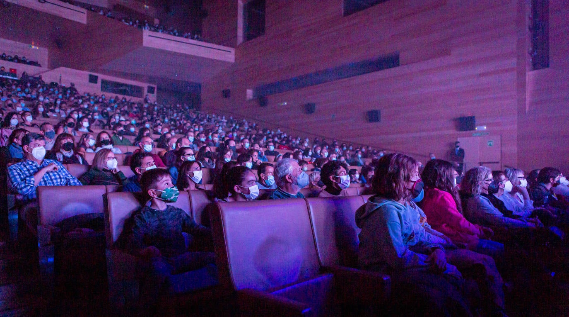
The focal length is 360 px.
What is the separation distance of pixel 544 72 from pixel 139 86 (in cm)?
1512

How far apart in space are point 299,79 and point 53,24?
950 cm

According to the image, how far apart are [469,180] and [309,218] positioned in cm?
157

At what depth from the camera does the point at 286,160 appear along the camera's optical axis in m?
2.45

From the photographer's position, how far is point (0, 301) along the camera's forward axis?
6.64 feet

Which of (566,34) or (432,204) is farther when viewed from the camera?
(566,34)

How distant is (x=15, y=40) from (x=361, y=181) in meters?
16.4

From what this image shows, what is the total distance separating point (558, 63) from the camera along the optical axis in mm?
8078

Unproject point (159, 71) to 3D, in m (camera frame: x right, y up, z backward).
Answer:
(-5.12, 3.58, -14.91)

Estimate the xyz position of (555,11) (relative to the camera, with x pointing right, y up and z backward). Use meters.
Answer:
(6.04, 3.27, -8.10)

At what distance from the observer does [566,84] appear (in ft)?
26.2

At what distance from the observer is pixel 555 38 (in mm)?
8156

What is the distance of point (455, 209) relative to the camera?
84.2 inches

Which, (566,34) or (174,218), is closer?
(174,218)

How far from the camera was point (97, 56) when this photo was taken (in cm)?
1422

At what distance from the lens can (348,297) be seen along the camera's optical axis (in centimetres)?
147

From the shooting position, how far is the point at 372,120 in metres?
10.9

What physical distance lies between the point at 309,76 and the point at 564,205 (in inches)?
376

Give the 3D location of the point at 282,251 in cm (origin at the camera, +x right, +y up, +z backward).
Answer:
(-1, -38, -150)

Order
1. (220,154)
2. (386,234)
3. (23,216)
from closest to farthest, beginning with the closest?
(386,234) < (23,216) < (220,154)

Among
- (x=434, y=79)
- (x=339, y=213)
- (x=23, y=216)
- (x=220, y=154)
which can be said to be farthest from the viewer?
(x=434, y=79)

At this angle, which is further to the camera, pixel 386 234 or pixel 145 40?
pixel 145 40

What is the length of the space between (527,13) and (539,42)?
732mm
